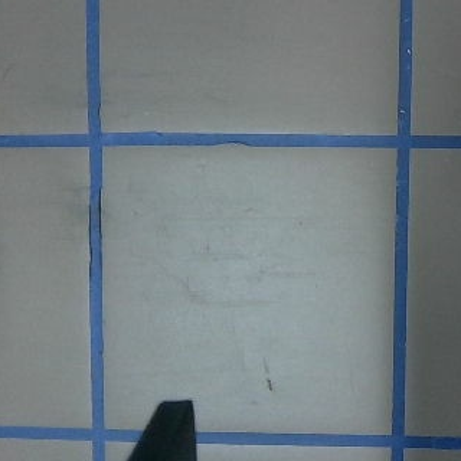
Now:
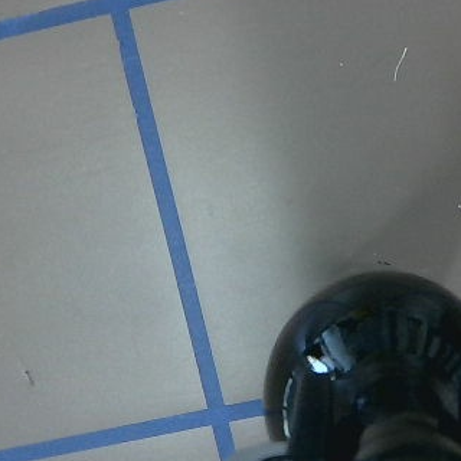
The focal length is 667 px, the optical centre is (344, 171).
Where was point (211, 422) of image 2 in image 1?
[390, 445]
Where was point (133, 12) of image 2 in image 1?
[413, 151]
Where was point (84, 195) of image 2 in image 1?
[344, 266]
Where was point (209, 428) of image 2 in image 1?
[388, 449]
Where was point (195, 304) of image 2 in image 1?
[401, 359]
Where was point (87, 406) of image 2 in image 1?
[304, 415]
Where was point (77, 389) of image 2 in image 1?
[300, 401]
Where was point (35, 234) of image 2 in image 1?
[302, 285]
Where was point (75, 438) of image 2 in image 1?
[289, 436]
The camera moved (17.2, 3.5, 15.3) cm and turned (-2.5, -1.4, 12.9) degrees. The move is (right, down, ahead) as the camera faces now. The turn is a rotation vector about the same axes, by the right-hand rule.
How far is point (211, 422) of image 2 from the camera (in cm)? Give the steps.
Same point in image 1: (390, 445)
Lens distortion: small
With the camera's turn undone = (390, 445) rotated by (2.5, 1.4, -12.9) degrees = (461, 394)
Disparity in x = 461 - 211 = 250 px
Pixels from centre = 461 - 344 = 117 px
Depth = (focal length × move right - pixels from centre × move ahead) / disparity = (667 × 17.2 - 117 × 15.3) / 250 = (11472.4 - 1790.1) / 250 = 9682.3 / 250 = 38.7 cm
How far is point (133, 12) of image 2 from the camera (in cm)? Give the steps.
Same point in image 1: (413, 151)
Lens distortion: small
With the camera's turn undone = (413, 151) rotated by (2.5, 1.4, -12.9) degrees = (420, 105)
Disparity in x = 420 - 133 = 287 px
Pixels from centre = 420 - 344 = 76 px
Depth = (focal length × move right - pixels from centre × move ahead) / disparity = (667 × 17.2 - 76 × 15.3) / 287 = (11472.4 - 1162.8) / 287 = 10309.6 / 287 = 35.9 cm
